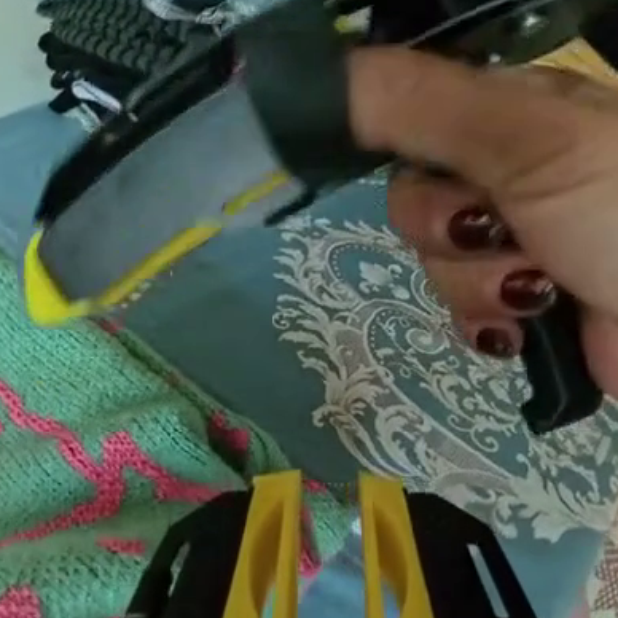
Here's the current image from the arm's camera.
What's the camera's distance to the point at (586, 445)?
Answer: roughly 50.5 cm
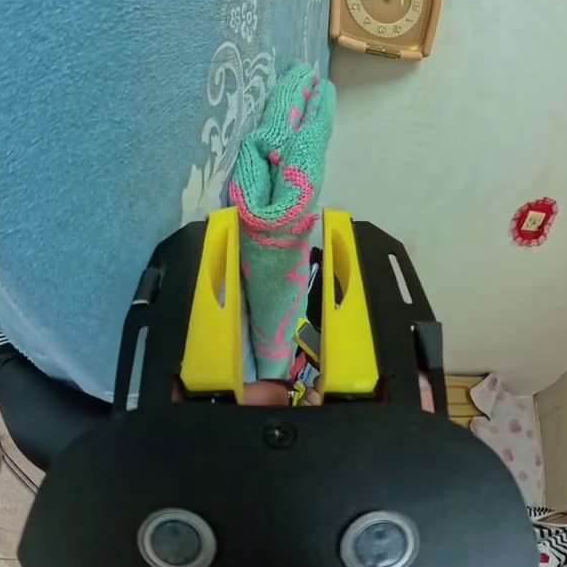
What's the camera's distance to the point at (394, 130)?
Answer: roughly 122.5 cm
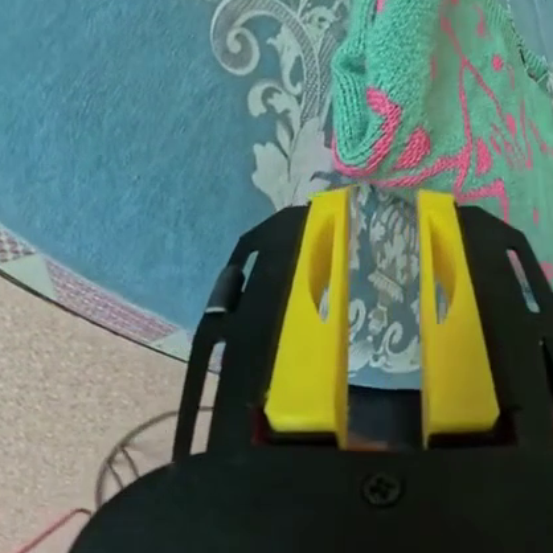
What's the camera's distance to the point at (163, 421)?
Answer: roughly 106.8 cm
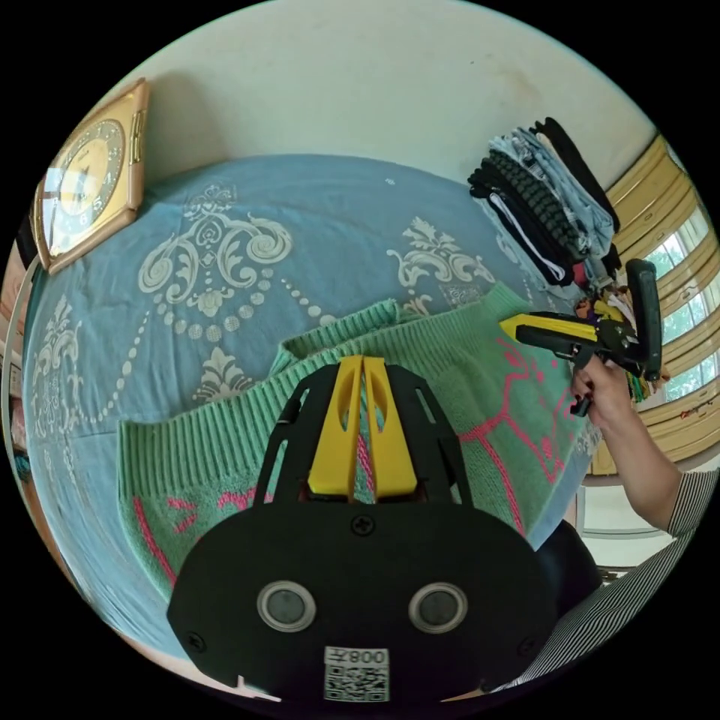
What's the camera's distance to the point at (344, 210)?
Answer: roughly 41.5 cm
